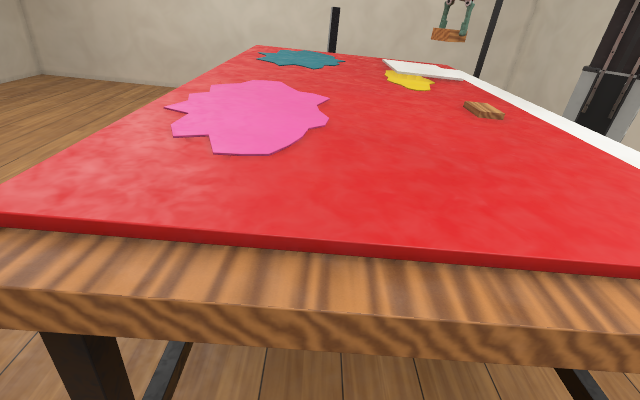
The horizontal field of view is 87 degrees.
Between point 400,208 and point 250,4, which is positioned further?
point 250,4

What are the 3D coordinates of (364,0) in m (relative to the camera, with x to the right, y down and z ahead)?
(0.460, -2.062, 3.464)

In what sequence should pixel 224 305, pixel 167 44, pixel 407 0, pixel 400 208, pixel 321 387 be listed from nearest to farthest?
1. pixel 224 305
2. pixel 400 208
3. pixel 321 387
4. pixel 407 0
5. pixel 167 44

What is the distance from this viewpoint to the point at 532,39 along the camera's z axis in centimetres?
347.7

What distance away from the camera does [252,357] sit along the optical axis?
1.049 meters

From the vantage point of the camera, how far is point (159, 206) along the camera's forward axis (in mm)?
336

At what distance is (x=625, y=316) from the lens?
0.290m

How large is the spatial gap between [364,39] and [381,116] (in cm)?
334.2

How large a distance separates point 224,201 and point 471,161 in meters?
0.389

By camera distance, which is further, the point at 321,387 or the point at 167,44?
the point at 167,44

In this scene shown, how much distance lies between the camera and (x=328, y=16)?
139.33 inches

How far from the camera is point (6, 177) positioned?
1832 mm

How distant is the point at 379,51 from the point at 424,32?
19.82 inches

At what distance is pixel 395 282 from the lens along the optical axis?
0.982 ft

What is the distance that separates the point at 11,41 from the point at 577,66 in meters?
5.412

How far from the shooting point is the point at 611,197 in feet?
1.517

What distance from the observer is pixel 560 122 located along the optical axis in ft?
2.713

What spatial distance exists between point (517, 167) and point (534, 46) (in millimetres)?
3785

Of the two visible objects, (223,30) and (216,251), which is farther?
(223,30)

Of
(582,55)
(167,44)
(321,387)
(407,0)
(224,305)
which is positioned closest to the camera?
(224,305)

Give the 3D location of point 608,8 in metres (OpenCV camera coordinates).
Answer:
(2.223, -1.476, 2.583)

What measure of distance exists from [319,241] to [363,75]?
97.6 cm

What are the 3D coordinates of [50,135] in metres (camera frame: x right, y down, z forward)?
(-1.912, -0.458, 2.378)
